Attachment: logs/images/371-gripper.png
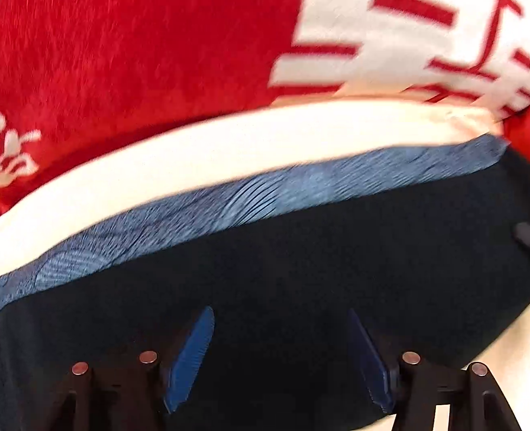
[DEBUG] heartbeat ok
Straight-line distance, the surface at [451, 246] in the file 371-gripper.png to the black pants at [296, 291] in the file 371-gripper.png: 11.5 cm.
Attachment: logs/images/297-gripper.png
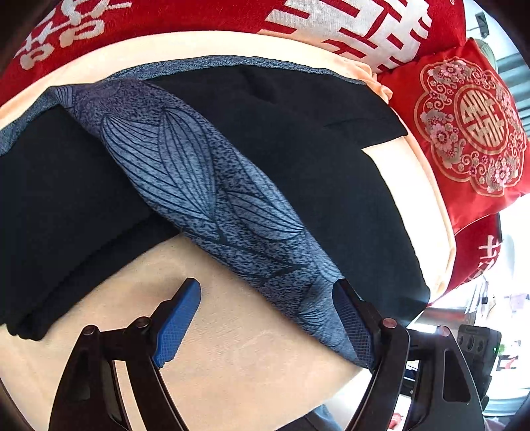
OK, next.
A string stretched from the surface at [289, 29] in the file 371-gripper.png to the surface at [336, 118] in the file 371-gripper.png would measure 8.8 cm.
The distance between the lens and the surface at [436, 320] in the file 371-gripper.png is 11.7 cm.
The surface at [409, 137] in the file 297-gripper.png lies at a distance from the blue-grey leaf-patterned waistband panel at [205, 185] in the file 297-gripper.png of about 36.7 cm.
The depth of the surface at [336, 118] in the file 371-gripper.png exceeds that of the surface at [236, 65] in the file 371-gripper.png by 5.2 cm.
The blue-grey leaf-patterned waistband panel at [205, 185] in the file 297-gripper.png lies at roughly 11.3 cm from the camera.
